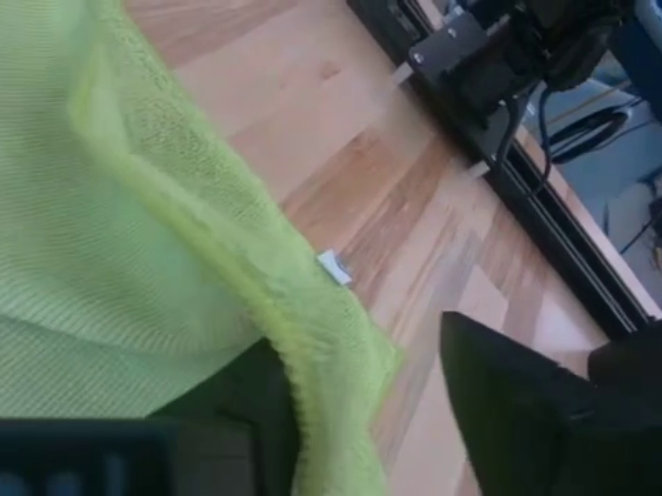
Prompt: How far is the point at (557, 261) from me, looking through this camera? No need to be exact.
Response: 42 cm

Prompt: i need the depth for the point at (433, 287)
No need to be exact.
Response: 29 cm

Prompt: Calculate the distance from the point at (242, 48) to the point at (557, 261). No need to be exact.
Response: 34 cm

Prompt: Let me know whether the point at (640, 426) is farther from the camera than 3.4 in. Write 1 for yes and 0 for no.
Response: 0

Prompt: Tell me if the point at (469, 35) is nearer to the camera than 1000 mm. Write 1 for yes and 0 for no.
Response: 1

